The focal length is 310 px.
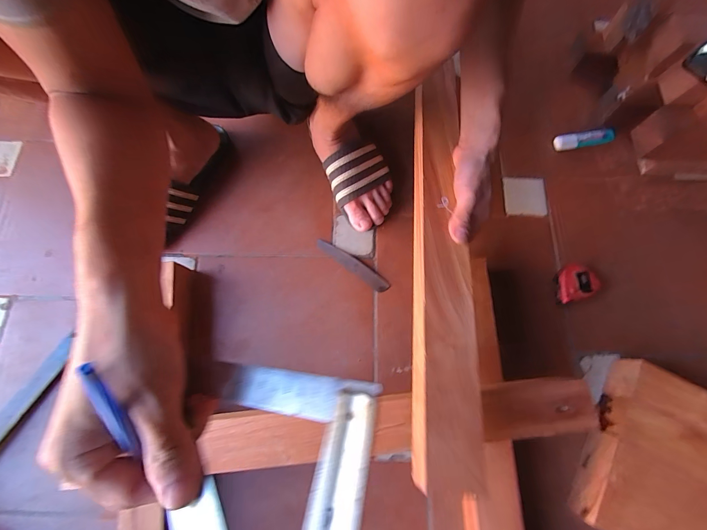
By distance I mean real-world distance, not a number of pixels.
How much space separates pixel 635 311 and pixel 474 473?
42.4 centimetres

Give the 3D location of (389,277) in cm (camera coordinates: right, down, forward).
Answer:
(5.9, 2.0, 51.6)

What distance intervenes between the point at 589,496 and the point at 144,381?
52.6cm

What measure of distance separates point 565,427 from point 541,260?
0.268 metres

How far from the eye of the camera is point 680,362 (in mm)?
475

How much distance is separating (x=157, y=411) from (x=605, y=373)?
570mm

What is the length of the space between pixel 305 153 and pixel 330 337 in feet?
1.132

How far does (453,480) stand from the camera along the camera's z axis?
0.273 m

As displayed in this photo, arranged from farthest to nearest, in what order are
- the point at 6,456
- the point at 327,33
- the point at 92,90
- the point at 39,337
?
the point at 39,337 → the point at 6,456 → the point at 92,90 → the point at 327,33

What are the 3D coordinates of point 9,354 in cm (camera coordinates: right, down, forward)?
(-53.9, 14.1, 48.6)

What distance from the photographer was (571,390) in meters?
0.364

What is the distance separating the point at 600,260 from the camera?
51.8 centimetres

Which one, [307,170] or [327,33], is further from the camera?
[307,170]

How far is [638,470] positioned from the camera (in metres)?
0.392

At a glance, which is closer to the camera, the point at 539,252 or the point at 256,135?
the point at 539,252

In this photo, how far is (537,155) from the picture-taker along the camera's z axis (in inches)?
23.50

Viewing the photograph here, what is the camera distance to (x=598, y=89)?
57.1cm

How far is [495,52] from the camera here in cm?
35.9

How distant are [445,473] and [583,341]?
355 mm

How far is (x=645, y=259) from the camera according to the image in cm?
52.5

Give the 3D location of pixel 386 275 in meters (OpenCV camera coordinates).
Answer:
(0.055, 0.018, 0.517)

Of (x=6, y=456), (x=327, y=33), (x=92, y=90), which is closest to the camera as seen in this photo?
(x=327, y=33)
